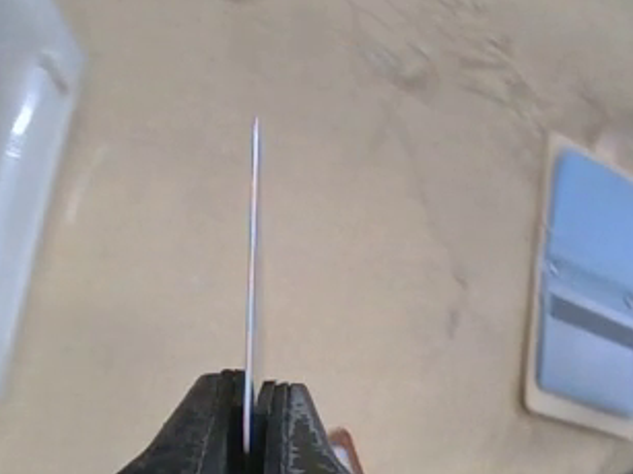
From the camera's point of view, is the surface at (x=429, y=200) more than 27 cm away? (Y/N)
Y
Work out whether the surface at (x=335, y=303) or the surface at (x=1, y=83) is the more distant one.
surface at (x=335, y=303)
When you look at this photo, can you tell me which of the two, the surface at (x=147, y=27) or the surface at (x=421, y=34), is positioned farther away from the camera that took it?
surface at (x=421, y=34)
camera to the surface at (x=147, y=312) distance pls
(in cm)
34.5
